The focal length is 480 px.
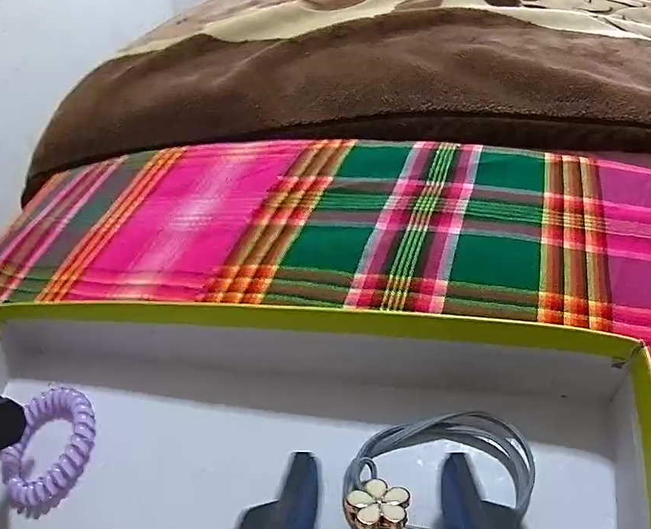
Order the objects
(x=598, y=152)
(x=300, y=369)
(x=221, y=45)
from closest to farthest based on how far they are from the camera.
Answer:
(x=300, y=369) → (x=598, y=152) → (x=221, y=45)

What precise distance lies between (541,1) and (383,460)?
903mm

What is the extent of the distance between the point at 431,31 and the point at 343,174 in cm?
48.7

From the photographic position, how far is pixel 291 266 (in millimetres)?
216

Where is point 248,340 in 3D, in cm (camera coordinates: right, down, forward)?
(-2.7, 2.6, 16.1)

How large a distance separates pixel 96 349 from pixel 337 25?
0.62m

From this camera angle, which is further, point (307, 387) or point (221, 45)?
point (221, 45)

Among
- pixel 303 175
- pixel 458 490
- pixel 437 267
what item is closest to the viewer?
pixel 458 490

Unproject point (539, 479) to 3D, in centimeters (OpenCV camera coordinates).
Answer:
(6.4, 6.2, 12.0)

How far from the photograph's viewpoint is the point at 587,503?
0.11 meters

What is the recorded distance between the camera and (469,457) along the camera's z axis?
130mm

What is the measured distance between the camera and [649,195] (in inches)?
8.22

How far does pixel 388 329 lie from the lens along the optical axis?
0.466ft

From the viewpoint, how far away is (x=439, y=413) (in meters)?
0.14

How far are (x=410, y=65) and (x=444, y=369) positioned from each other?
513mm

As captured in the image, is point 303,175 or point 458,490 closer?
point 458,490

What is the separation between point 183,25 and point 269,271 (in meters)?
0.82

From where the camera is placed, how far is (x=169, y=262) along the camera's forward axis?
0.24m

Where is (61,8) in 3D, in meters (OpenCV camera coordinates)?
(-0.930, -0.934, 1.297)

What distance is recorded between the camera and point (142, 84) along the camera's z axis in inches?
26.73

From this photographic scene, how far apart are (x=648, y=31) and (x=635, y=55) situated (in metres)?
0.22

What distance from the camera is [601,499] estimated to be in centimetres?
11.0

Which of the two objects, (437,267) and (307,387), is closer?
(307,387)
